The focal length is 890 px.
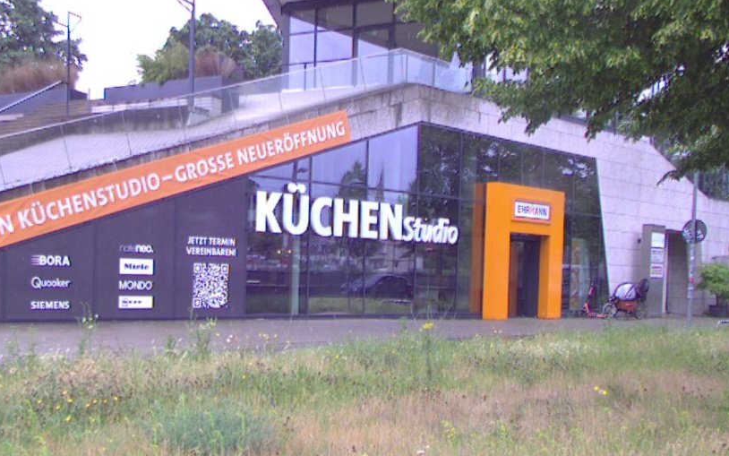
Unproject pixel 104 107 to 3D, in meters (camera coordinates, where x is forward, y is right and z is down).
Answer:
(24.61, -7.35, -3.27)

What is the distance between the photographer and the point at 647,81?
10.9 metres

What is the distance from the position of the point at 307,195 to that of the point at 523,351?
10145 mm

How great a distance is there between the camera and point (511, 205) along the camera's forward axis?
28.1m

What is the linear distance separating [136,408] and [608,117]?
5.29 m

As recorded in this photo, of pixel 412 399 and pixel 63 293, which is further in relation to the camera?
pixel 63 293

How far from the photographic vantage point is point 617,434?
703 cm

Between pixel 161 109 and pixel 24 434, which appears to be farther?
pixel 161 109

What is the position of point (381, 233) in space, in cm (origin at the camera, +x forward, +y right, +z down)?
(2406, 38, 14)

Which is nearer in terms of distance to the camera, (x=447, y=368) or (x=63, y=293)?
(x=447, y=368)

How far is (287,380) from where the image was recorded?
8789 millimetres

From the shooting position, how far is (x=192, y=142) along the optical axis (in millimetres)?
19926

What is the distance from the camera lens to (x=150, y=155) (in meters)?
19.1

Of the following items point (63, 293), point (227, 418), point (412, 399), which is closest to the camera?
point (227, 418)

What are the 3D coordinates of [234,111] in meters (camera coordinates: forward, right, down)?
(21.26, -3.13, -2.67)

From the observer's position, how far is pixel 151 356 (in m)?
10.4

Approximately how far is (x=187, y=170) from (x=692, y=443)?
1481cm

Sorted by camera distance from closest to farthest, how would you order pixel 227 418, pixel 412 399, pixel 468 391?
pixel 227 418 < pixel 412 399 < pixel 468 391

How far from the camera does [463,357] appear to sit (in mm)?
12606

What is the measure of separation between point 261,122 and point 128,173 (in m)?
3.87

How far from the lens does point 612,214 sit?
33668 millimetres

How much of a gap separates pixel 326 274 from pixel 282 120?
32921 millimetres

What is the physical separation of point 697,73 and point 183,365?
5909mm
